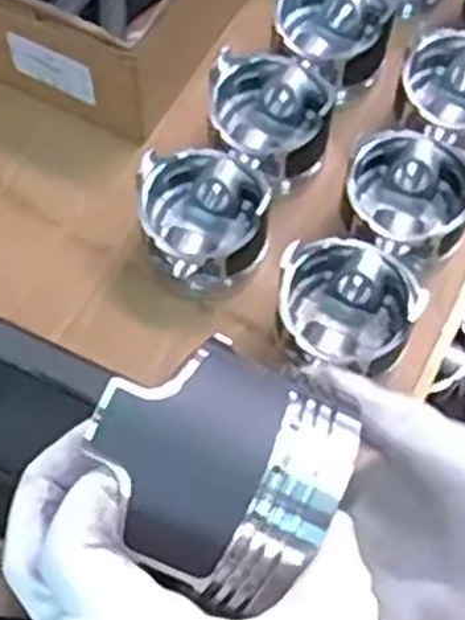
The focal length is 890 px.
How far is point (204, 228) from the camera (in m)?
0.564
